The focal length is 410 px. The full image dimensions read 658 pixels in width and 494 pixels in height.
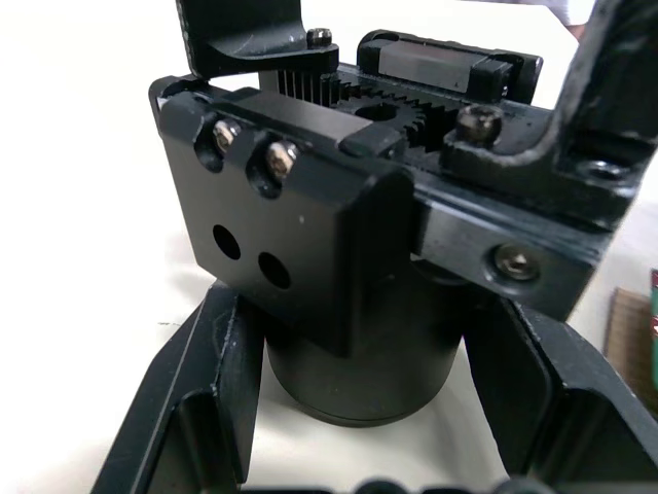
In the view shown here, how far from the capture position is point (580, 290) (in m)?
0.048

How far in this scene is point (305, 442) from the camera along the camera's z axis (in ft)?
0.286

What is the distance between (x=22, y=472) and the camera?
0.080 meters

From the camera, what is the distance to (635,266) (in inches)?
5.20

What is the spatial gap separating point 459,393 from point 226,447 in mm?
58

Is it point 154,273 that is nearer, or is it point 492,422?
point 492,422

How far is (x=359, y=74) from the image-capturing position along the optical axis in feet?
0.250

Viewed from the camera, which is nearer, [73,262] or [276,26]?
[276,26]

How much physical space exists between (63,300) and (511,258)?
0.119 m

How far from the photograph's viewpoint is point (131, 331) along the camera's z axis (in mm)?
107

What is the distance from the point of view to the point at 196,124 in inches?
2.35

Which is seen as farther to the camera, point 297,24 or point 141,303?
point 141,303

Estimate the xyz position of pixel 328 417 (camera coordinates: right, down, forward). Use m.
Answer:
(0.001, 0.039, 0.086)

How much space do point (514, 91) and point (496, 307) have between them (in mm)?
39

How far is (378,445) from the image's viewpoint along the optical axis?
0.087 m

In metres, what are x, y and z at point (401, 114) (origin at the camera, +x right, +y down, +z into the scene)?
(0.013, -0.020, 0.066)

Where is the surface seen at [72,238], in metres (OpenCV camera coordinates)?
(-0.086, 0.000, 0.137)

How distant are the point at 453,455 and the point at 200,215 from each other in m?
0.073

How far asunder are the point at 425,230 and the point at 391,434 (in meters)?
0.056

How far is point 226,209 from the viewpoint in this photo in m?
0.061

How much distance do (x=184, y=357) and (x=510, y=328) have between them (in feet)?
0.176
